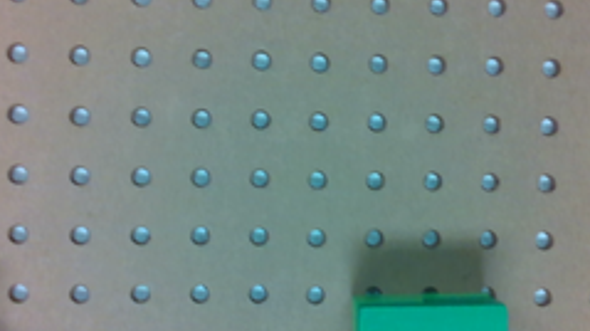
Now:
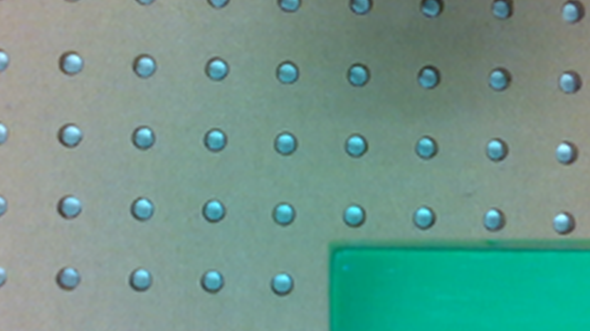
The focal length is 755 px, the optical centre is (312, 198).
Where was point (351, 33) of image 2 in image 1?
[369, 147]
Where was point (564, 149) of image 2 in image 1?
[542, 237]
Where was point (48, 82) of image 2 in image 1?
[123, 192]
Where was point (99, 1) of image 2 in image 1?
[163, 125]
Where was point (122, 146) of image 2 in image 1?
[183, 243]
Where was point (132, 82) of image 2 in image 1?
[191, 191]
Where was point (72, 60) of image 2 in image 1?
[142, 173]
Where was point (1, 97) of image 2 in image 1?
[84, 206]
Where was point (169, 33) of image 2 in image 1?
[220, 150]
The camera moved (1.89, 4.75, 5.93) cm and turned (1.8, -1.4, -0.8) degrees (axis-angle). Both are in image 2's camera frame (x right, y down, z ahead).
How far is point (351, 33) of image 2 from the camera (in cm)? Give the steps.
In image 1: (369, 147)
Lens distortion: small
With the camera's turn undone = (369, 147) rotated by (-1.8, 1.4, 0.8) degrees = (388, 172)
Parallax in y = 172 - 33 = 139 px
Pixels from centre = 172 - 198 = -26 px
Depth = (focal length · move down - pixels from centre · move ahead) / parallax = (755 · 4.75 - (-26) · 5.93) / 139 = (3586.25 - (-154.18)) / 139 = 3740.43 / 139 = 26.9 cm
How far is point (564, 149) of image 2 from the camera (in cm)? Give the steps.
In image 1: (542, 237)
Lens distortion: small
With the camera's turn undone = (542, 237) rotated by (-1.8, 1.4, 0.8) degrees = (562, 265)
Parallax in y = 265 - 149 = 116 px
Pixels from centre = 265 - 198 = 67 px
Depth = (focal length · move down - pixels from centre · move ahead) / parallax = (755 · 4.75 - 67 · 5.93) / 116 = (3586.25 - 397.31) / 116 = 3188.94 / 116 = 27.5 cm
